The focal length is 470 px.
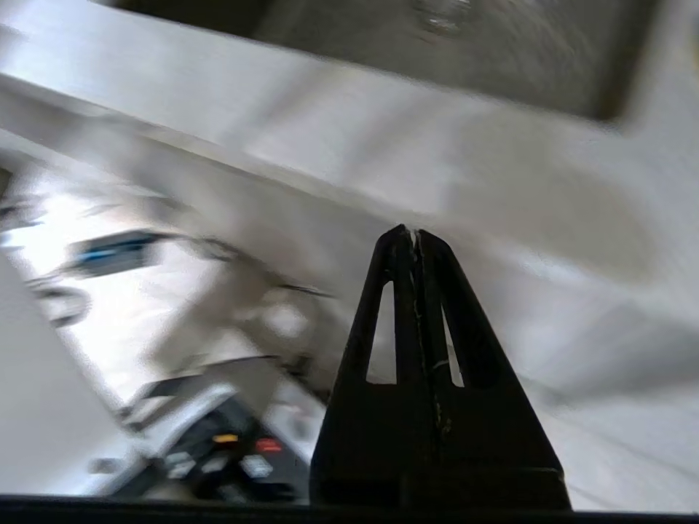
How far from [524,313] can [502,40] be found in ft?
1.352

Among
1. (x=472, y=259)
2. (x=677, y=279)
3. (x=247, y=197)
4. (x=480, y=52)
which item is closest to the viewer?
(x=677, y=279)

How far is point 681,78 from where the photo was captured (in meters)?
0.321

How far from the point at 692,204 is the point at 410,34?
0.472 m

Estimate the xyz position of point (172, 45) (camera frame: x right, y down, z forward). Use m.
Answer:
(-0.162, -0.199, 0.438)

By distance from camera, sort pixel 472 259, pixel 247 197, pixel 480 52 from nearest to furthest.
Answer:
pixel 472 259 → pixel 247 197 → pixel 480 52

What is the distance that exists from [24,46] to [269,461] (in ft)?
2.493

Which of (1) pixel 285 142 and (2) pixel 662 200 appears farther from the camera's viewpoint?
(1) pixel 285 142

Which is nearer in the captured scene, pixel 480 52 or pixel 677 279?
pixel 677 279

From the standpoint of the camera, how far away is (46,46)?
0.483 metres

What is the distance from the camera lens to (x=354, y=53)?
25.98 inches

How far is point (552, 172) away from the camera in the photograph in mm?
316

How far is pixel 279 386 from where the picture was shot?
95.5cm

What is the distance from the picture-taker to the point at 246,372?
986 millimetres

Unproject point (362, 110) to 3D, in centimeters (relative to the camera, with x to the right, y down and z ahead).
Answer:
(1.0, -11.7, 36.4)

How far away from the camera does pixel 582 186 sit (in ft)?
1.011

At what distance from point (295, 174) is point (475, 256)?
14.9 centimetres

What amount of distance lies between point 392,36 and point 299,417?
0.692 m

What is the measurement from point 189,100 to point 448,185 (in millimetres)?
239

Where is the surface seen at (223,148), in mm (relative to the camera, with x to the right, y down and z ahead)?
(-103, -93, 388)

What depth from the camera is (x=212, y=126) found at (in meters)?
0.396

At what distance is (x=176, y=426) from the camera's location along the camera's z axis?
3.203ft
